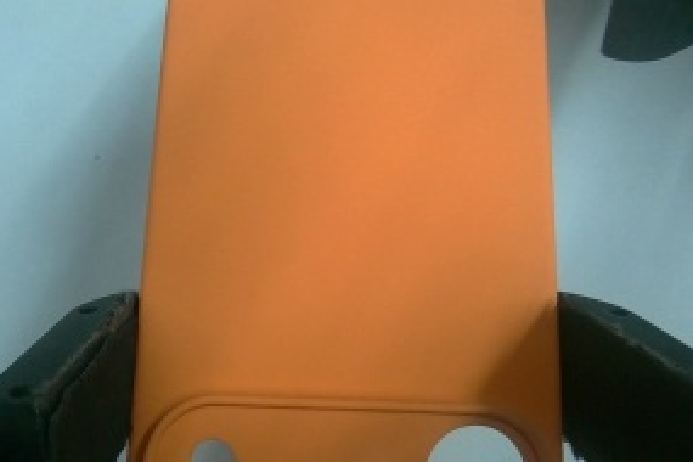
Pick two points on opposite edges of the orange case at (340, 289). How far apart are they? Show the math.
True size ≈ 6.6 cm
Opposite edges: (142, 289), (555, 289)
Apparent size = 555 − 142 = 413 px
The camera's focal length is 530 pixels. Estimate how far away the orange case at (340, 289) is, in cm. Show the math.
Distance from the camera = focal length × true size / apparent size = 530 × 6.6 / 413 = 8.5 cm
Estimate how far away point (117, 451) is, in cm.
7.8
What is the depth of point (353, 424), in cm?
8.0
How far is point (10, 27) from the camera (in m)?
0.177
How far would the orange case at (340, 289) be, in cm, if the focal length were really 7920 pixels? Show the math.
Distance from the camera = focal length × true size / apparent size = 7920 × 6.6 / 413 = 126.6 cm
